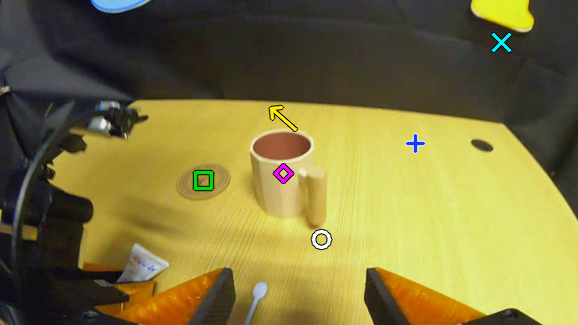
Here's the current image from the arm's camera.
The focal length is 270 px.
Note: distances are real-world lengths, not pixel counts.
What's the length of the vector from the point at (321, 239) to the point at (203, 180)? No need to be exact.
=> 22cm.
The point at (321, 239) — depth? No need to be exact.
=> 30cm.
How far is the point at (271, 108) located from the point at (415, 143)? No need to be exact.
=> 35cm.
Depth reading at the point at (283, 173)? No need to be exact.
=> 29cm.
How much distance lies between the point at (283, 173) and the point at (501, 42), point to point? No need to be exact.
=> 56cm.
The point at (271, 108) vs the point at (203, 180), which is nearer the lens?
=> The point at (203, 180).
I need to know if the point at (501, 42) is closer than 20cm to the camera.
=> No.
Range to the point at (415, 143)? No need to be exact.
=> 46cm.
